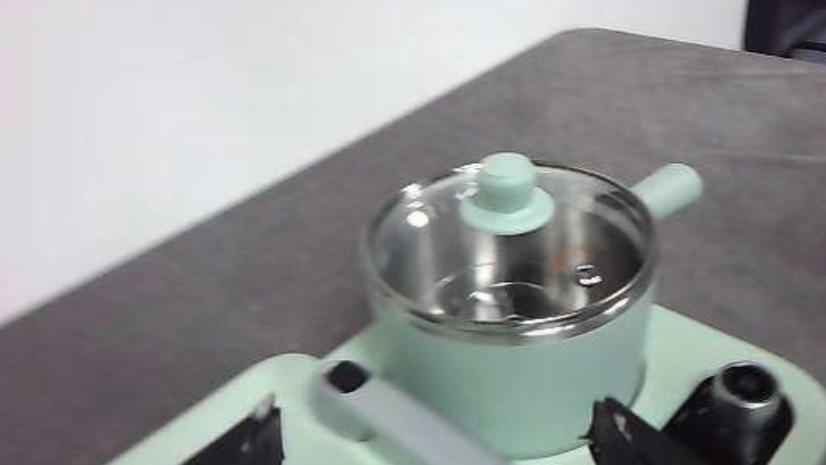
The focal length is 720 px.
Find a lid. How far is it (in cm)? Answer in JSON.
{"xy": [509, 246], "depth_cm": 37.7}
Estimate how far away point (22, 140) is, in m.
0.59
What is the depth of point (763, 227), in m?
0.62
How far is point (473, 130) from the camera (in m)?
0.83
